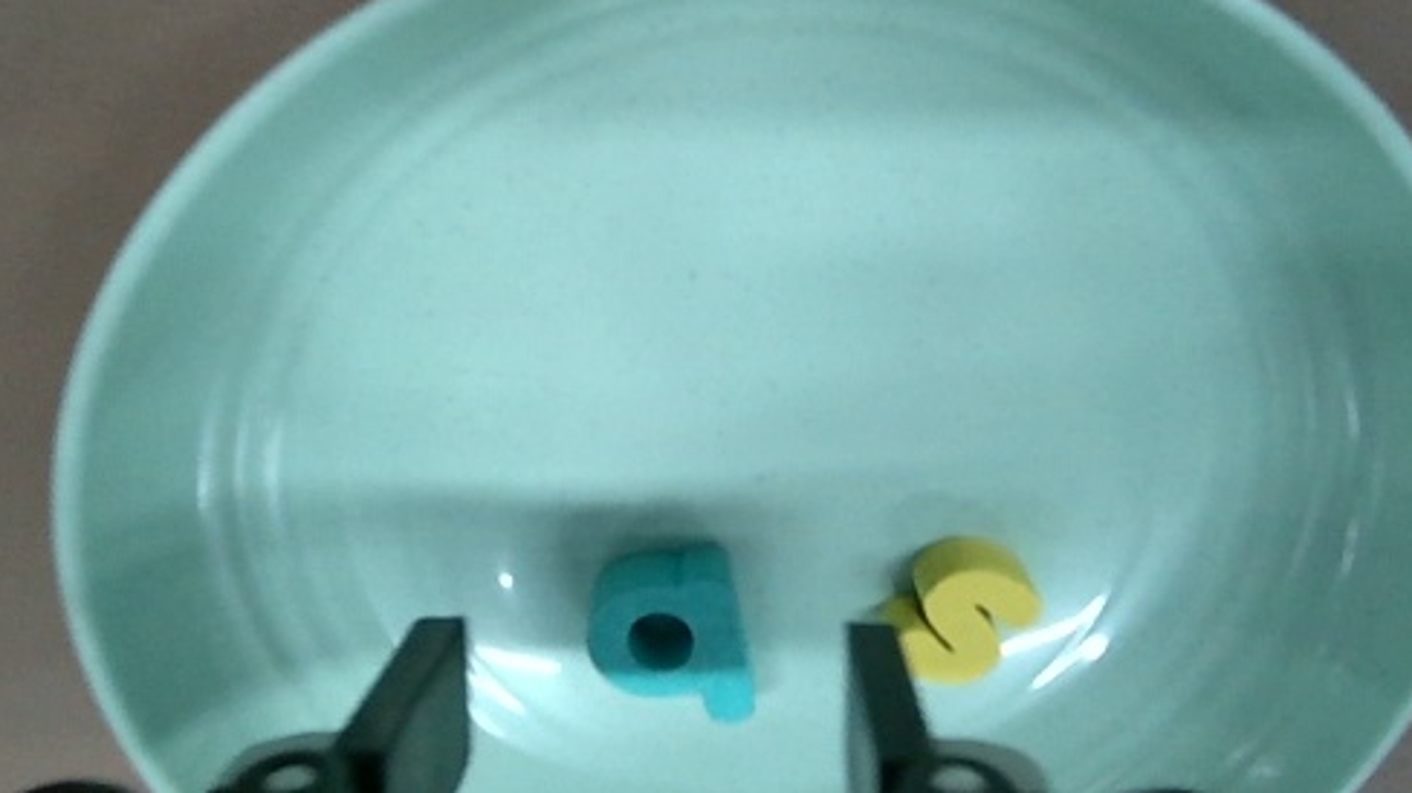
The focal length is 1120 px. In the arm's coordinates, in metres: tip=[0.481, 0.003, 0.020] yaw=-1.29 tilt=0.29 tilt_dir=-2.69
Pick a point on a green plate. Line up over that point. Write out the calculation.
Green plate: pixel (823, 227)
Going straight down, the gripper lands at: (662, 623)
Error right in the picture ≈ 0.024 m
Error up in the picture ≈ 0.063 m
Picture right, in the arm's axes = (cos(yaw), sin(yaw)) = (cos(-1.29), sin(-1.29)) = (0.277, -0.961)
Picture up, in the arm's axes = (-sin(yaw), cos(yaw)) = (0.961, 0.277)
Move = error right × picture right + error up × picture up = 0.024 × (0.277, -0.961) + 0.063 × (0.961, 0.277) = (0.067, -0.006) m
Target = tip + move = (0.481, 0.003) + (0.067, -0.006) = (0.548, -0.003) m
Length of the move = √(0.067² + (-0.006)²) = 0.067 m
Lined up already (within 0.02 m)? 0.067 ≥ 0.02, so no
